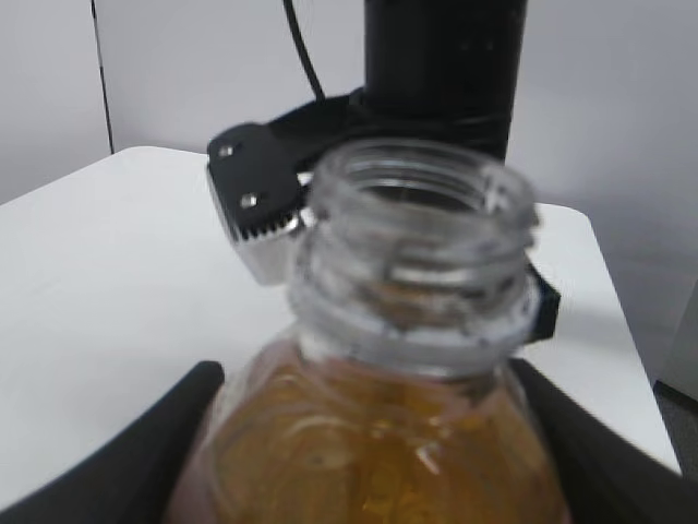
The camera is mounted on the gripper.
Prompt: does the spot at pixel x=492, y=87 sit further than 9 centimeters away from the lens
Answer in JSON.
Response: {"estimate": true}

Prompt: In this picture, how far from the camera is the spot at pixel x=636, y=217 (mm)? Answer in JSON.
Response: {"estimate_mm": 639}

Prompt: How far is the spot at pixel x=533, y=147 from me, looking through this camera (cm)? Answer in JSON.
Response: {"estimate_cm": 63.6}

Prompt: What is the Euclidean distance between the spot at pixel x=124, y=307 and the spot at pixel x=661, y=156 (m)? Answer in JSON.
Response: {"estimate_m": 0.570}

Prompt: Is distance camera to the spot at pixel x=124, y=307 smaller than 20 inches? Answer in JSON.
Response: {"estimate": true}

